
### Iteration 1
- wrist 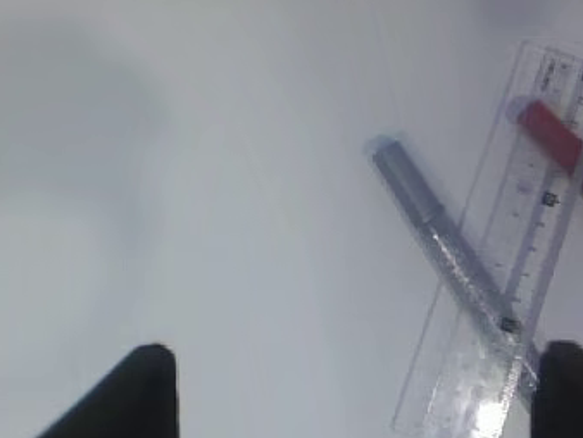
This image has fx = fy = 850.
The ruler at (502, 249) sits 324 mm from the camera.
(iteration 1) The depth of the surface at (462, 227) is 324 mm.

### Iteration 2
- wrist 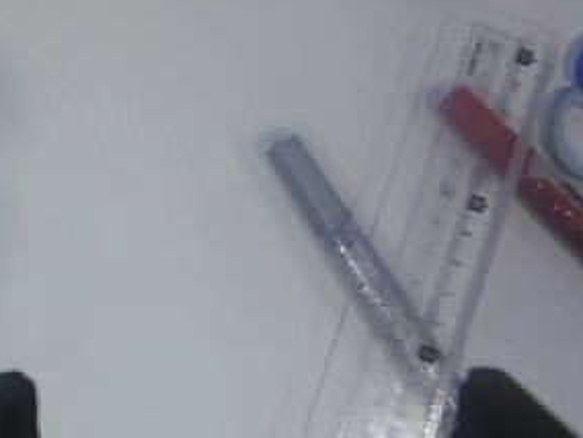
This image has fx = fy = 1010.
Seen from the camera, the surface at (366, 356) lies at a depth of 332 mm.
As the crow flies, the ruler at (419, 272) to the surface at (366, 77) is 66 mm.
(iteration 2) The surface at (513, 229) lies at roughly 341 mm from the camera.

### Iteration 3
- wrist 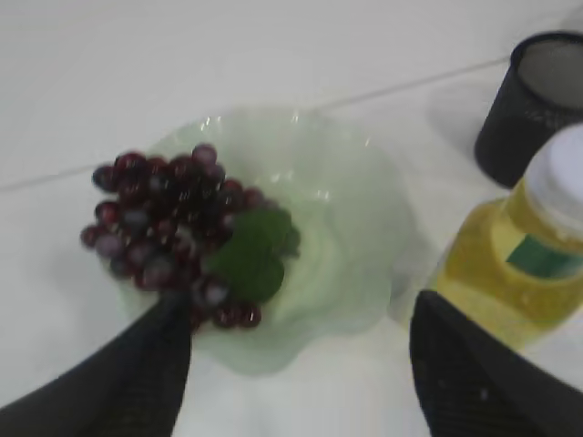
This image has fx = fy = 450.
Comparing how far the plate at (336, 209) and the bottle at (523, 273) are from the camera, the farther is the plate.
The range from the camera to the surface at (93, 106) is 451 mm.
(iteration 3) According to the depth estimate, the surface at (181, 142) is 357 mm from the camera.

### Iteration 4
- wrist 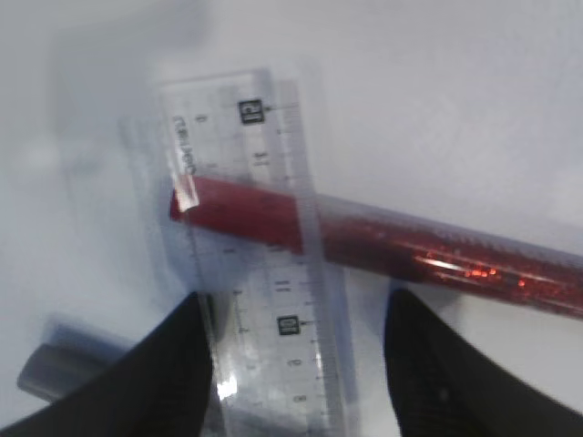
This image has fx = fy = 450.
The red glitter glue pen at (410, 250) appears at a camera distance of 105 mm.
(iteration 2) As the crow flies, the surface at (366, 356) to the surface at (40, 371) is 104 mm.
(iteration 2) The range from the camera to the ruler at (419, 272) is 332 mm.
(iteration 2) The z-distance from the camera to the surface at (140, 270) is 320 mm.
